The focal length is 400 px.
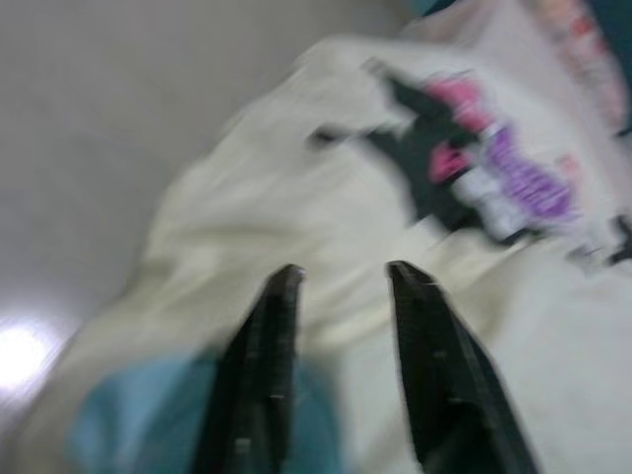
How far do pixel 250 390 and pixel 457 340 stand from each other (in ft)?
0.135

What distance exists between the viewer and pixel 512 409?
0.069m

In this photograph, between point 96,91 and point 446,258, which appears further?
point 96,91

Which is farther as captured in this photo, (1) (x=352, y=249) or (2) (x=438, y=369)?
(1) (x=352, y=249)

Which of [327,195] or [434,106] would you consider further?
[434,106]

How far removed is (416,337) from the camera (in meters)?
0.088

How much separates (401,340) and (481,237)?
17.6 centimetres

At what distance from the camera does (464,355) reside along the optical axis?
0.077 metres

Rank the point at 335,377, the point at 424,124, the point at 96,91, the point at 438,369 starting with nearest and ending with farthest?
the point at 438,369 < the point at 335,377 < the point at 424,124 < the point at 96,91

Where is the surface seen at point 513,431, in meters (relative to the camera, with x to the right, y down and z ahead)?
(0.031, 0.032, 0.066)

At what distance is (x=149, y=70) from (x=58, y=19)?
0.211m

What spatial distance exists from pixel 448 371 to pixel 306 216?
0.378 feet

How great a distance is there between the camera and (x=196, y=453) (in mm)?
65

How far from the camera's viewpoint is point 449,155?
0.307 metres

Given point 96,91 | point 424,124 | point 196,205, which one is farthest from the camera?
point 96,91

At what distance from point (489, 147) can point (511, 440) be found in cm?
32.5

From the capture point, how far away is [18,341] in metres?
0.519

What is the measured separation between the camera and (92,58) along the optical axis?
857mm

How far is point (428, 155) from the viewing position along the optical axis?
0.294 m

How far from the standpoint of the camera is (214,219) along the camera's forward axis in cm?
17.5

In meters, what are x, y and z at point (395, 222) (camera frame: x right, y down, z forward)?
(0.039, -0.007, 0.211)

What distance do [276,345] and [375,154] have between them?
177 millimetres

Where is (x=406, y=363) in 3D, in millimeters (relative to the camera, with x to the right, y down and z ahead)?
(19, 29, 92)
